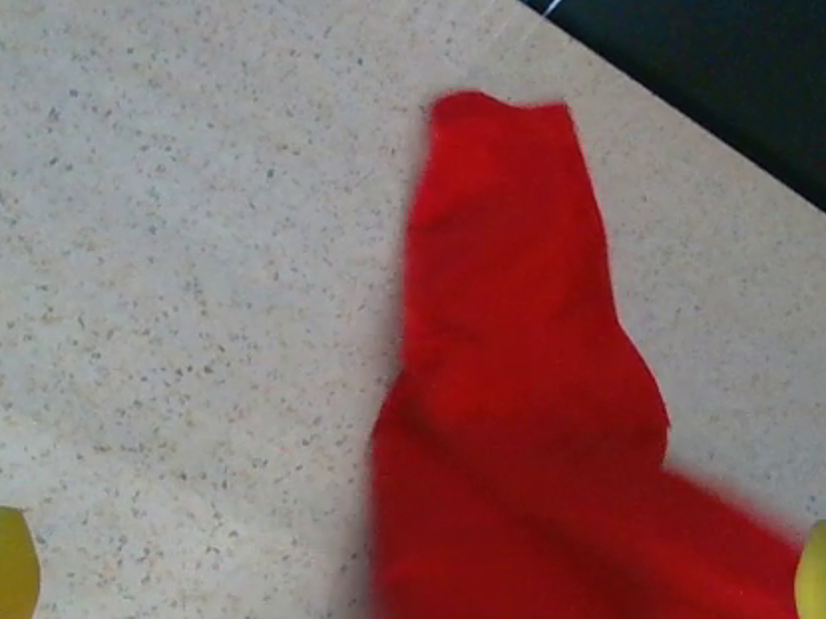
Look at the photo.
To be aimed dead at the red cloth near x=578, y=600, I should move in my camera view down.
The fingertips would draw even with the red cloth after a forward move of 0.174m.
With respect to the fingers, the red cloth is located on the right.
